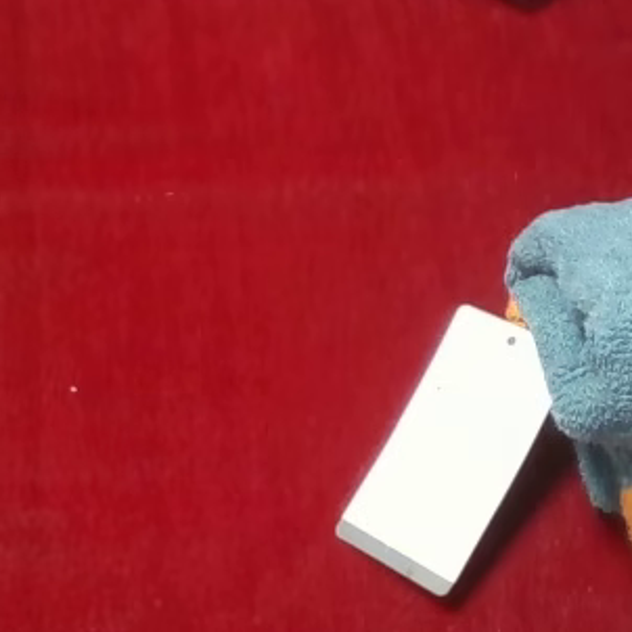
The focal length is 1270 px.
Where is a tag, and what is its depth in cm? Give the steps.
Pixel: (427, 499)
Edges: (390, 566), (522, 329)
Apparent size = √((522 - 390)² + (566 - 329)²) = 271 px
Physical size ≈ 8.0 cm
Distance = focal length × physical size / apparent size = 1270 × 8.0 / 271 = 37.5 cm
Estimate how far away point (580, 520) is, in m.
0.38
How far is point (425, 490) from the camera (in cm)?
37.1
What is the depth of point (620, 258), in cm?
33.6
